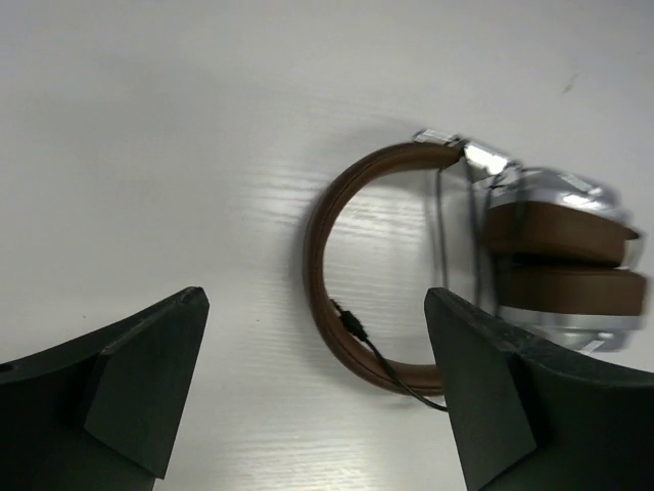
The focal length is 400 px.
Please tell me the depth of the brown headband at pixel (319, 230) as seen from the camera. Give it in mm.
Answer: 218 mm
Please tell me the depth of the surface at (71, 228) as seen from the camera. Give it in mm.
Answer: 207 mm
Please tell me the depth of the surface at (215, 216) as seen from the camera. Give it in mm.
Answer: 225 mm
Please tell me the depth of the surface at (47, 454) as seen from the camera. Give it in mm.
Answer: 69 mm
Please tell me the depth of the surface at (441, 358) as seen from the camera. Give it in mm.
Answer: 132 mm
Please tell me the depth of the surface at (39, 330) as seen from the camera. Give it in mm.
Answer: 200 mm
